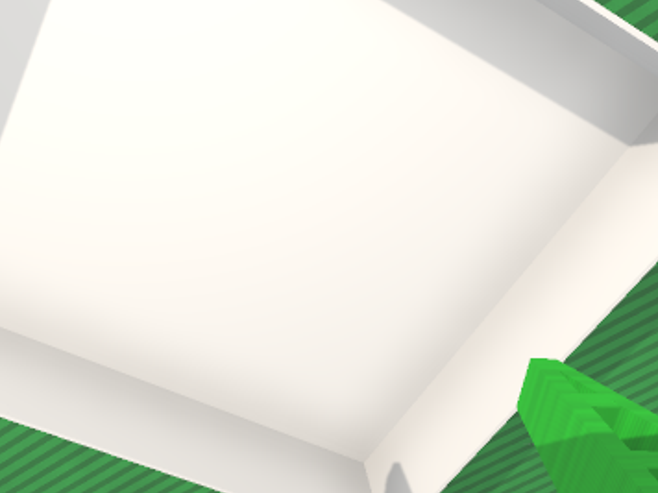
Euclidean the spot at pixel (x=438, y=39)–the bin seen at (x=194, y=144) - 0.11 metres.
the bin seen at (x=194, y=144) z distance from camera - 0.27 metres.
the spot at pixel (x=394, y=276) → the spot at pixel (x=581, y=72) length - 0.12 metres.
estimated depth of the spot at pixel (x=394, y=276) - 0.31 metres.
